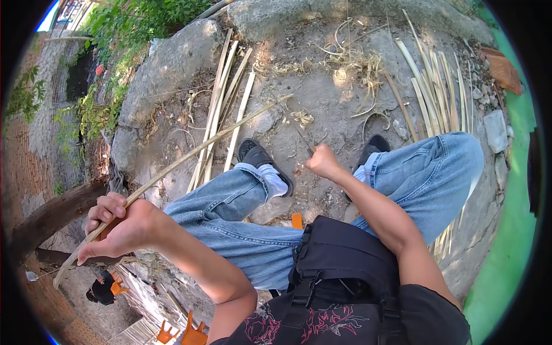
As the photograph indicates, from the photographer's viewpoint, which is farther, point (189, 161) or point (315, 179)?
point (189, 161)

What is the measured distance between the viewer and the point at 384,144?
0.55m

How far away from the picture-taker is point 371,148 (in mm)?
557

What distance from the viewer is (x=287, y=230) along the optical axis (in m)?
0.41

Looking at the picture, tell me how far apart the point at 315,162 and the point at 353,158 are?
11.73 inches

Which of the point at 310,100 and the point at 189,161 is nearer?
the point at 310,100

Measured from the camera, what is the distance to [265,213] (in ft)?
2.41

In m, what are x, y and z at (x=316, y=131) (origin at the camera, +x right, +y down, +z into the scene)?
(0.179, -0.158, 0.653)

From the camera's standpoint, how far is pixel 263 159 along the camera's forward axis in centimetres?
66.3

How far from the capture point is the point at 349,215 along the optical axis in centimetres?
66.2

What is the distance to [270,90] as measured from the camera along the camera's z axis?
25.93 inches

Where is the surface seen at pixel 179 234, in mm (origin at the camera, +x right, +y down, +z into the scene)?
(-127, 87, 215)

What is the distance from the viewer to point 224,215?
0.40 m

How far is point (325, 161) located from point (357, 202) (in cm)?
12.6

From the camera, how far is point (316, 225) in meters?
0.35

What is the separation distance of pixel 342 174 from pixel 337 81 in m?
0.42

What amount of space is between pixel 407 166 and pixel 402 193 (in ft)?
0.26

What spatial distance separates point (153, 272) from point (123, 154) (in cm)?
105.3

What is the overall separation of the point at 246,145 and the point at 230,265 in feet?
1.59

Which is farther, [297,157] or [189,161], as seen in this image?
[189,161]

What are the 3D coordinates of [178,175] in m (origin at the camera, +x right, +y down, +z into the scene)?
(-0.460, 0.012, 0.808)
